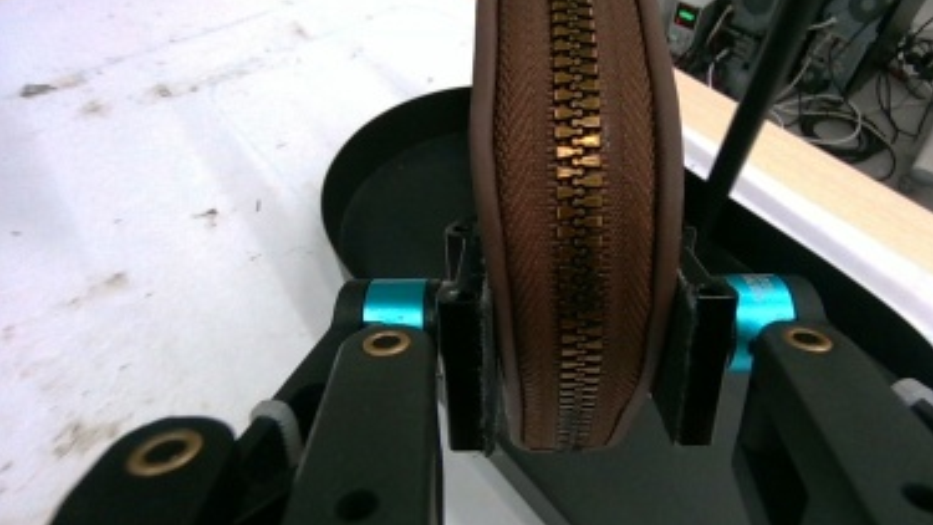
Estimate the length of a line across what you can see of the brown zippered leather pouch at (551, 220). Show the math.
Real span ≈ 3.1 cm
Edges: (481, 220), (680, 220)
Span in the image = 680 - 481 = 199 px
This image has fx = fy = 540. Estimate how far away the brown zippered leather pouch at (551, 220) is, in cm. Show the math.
Depth = focal length × real span / span in the image = 540 × 3.1 / 199 = 8.4 cm
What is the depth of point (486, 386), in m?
0.088
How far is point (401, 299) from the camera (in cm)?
8.9
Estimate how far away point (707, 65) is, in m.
1.455
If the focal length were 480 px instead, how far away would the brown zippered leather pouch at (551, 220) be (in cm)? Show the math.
Depth = focal length × real span / span in the image = 480 × 3.1 / 199 = 7.5 cm
